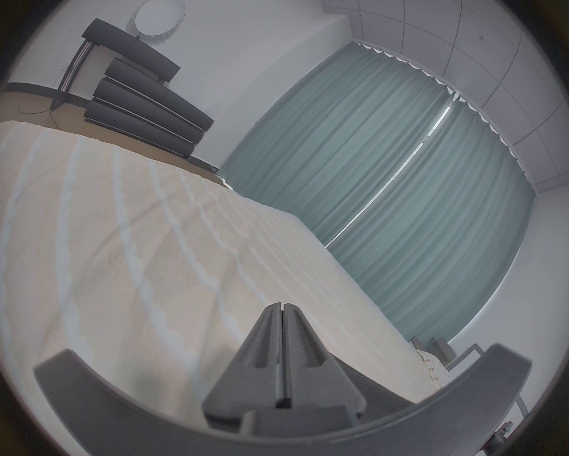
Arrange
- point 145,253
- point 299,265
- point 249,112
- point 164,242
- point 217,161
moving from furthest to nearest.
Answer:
point 217,161, point 249,112, point 299,265, point 164,242, point 145,253

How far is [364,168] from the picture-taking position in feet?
4.155

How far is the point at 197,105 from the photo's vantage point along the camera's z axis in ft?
3.854

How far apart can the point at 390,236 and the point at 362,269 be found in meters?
0.374

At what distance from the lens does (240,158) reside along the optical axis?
1801mm

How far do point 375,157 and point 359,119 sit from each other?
0.458 m

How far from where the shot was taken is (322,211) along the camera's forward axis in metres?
1.400

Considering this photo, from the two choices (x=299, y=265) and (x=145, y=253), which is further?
(x=299, y=265)

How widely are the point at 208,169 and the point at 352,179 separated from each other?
1709 mm

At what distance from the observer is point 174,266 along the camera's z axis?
157 millimetres

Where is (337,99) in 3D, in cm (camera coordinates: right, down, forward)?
(58.6, -142.6, 136.9)

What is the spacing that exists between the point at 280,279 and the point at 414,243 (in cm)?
134.0

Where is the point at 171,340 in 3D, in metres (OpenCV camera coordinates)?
(-0.097, 0.097, 0.095)

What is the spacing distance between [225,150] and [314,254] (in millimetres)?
1764

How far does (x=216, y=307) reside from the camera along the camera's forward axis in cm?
15.7

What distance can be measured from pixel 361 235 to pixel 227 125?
183.4 centimetres

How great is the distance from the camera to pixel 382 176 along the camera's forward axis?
1199 millimetres

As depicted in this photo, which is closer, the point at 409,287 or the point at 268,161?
the point at 409,287

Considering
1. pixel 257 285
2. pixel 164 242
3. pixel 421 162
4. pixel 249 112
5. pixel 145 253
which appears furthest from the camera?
pixel 249 112

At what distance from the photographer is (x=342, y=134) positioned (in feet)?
4.445

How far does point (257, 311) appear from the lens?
0.200 m

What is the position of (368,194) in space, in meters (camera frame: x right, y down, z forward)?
(0.736, -0.295, 1.245)

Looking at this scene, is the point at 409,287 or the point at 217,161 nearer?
the point at 409,287
